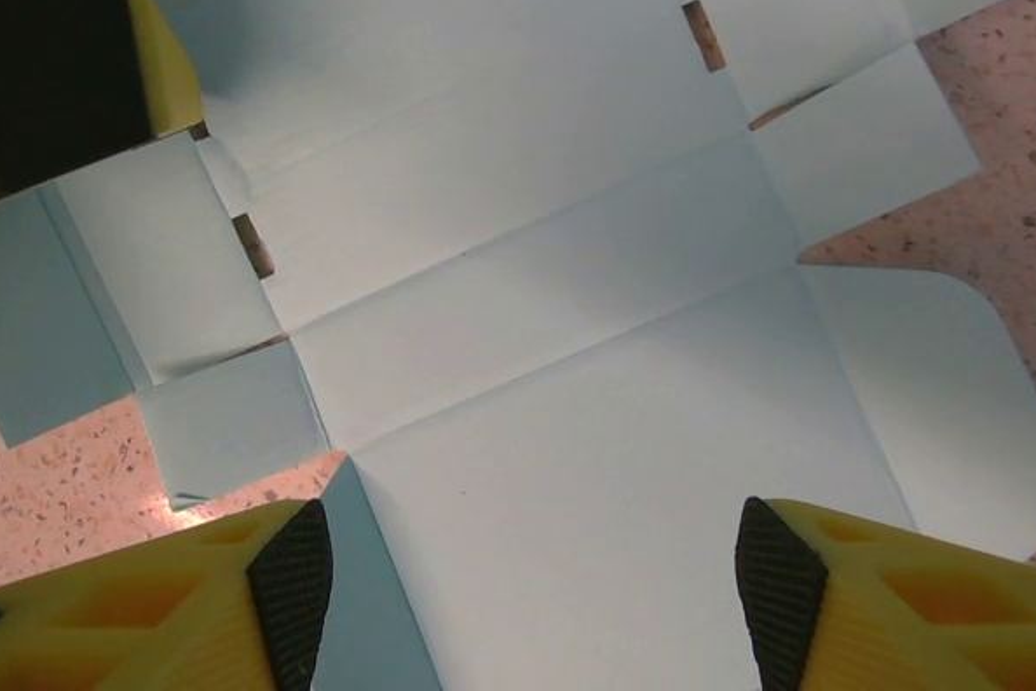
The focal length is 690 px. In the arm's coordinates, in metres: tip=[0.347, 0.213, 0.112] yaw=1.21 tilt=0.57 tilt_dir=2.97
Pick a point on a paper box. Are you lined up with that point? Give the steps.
Paper box: at (565, 346)
Spot straight below the gripper: (575, 435)
Error right in the picture: about -0.002 m
Error up in the picture: about 0.025 m
Picture right, in the arm's axes = (cos(yaw), sin(yaw)) = (cos(1.21), sin(1.21)) = (0.353, 0.936)
Picture up, in the arm's axes = (-sin(yaw), cos(yaw)) = (-0.936, 0.353)
Move = error right * picture right + error up * picture up = -0.002 * (0.353, 0.936) + 0.025 * (-0.936, 0.353) = (-0.024, 0.007) m
New position = tip + move = (0.347, 0.213) + (-0.024, 0.007) = (0.323, 0.220) m
Distance to move = sqrt((-0.024)^2 + 0.007^2) = 0.025 m
Lined up (within 0.02 m)? 0.025 >= 0.02, so no
